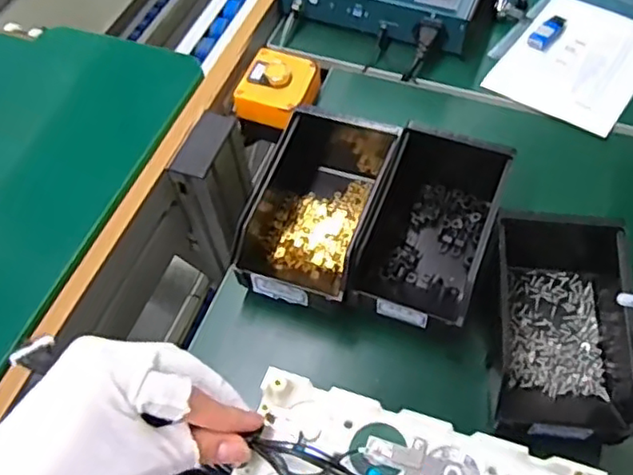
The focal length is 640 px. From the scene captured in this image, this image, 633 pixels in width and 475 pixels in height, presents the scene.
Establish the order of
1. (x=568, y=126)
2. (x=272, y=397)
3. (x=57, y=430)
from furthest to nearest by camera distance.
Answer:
1. (x=568, y=126)
2. (x=272, y=397)
3. (x=57, y=430)

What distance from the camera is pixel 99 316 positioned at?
1.935 ft

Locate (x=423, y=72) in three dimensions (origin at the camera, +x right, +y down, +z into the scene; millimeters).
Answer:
(124, -191, 730)

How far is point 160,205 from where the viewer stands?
63.4 centimetres

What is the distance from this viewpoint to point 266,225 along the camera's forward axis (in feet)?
1.98

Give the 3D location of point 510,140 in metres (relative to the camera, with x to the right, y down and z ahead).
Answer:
(0.213, -0.107, 0.687)

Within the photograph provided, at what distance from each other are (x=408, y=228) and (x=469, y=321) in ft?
0.36

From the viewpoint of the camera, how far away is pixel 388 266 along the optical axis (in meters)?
0.57

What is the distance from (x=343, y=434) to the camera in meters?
0.37

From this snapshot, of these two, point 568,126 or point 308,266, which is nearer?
point 308,266

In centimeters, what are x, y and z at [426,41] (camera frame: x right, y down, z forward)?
(12.3, -21.8, 70.3)

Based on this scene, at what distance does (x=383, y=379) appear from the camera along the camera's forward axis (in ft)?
1.85

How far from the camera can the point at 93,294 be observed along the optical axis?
0.57 m

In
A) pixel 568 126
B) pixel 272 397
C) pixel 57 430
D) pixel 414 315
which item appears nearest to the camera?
pixel 57 430

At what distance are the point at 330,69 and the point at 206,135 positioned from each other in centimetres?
17.1

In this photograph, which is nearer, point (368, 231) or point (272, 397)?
point (272, 397)

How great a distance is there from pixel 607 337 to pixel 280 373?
317 millimetres

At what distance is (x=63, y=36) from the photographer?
74.7cm

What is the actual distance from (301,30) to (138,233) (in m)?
0.34

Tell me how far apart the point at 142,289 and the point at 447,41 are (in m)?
0.43

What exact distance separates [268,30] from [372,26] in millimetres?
131

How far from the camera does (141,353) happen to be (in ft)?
1.12

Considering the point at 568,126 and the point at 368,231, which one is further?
the point at 568,126
